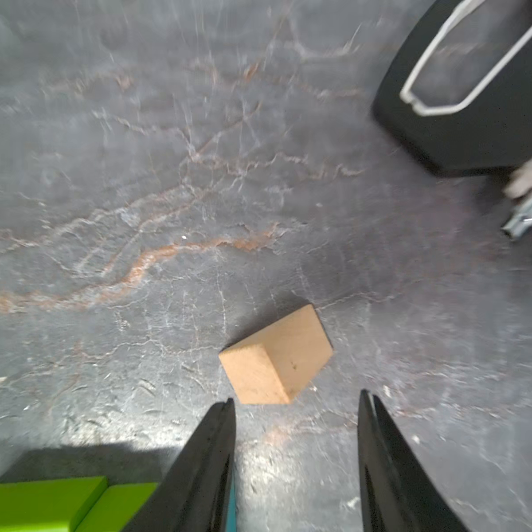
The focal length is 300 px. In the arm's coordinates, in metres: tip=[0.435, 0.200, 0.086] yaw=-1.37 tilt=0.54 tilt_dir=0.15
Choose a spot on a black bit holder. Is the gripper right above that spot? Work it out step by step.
Black bit holder: pixel (512, 92)
Spot straight below the gripper: (296, 386)
Offset right in the picture ≈ 0.108 m
Offset up in the picture ≈ 0.132 m
Picture right, in the arm's axes = (cos(yaw), sin(yaw)) = (cos(-1.37), sin(-1.37)) = (0.199, -0.980)
Picture up, in the arm's axes = (-sin(yaw), cos(yaw)) = (0.980, 0.199)
Move = offset right * picture right + offset up * picture up = 0.108 * (0.199, -0.980) + 0.132 * (0.980, 0.199) = (0.151, -0.080) m
Goal = tip + move = (0.435, 0.200) + (0.151, -0.080) = (0.586, 0.120) m
Length of the move = sqrt(0.151^2 + (-0.080)^2) = 0.171 m
Lined up (within 0.02 m)? 0.171 >= 0.02, so no
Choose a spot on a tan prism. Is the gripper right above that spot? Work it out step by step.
Tan prism: pixel (278, 357)
Spot straight below the gripper: (296, 386)
Offset right in the picture ≈ -0.009 m
Offset up in the picture ≈ 0.012 m
Picture right, in the arm's axes = (cos(yaw), sin(yaw)) = (cos(-1.37), sin(-1.37)) = (0.199, -0.980)
Picture up, in the arm's axes = (-sin(yaw), cos(yaw)) = (0.980, 0.199)
Move = offset right * picture right + offset up * picture up = -0.009 * (0.199, -0.980) + 0.012 * (0.980, 0.199) = (0.010, 0.011) m
Goal = tip + move = (0.435, 0.200) + (0.010, 0.011) = (0.445, 0.211) m
Length of the move = sqrt(0.010^2 + 0.011^2) = 0.015 m
Lined up (within 0.02 m)? 0.015 < 0.02, so yes
